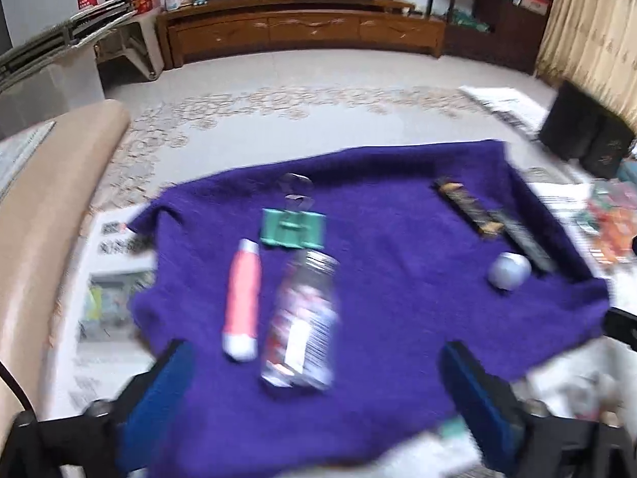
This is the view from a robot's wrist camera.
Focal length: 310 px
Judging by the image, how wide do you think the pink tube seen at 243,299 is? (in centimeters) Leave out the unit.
2.2
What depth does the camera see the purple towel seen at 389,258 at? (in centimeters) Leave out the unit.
23.0
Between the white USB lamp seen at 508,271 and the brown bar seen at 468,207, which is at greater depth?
brown bar
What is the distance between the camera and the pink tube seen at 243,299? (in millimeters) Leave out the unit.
195
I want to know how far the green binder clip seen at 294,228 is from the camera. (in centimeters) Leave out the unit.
22.9
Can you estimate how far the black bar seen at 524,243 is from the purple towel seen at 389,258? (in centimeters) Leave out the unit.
13.0
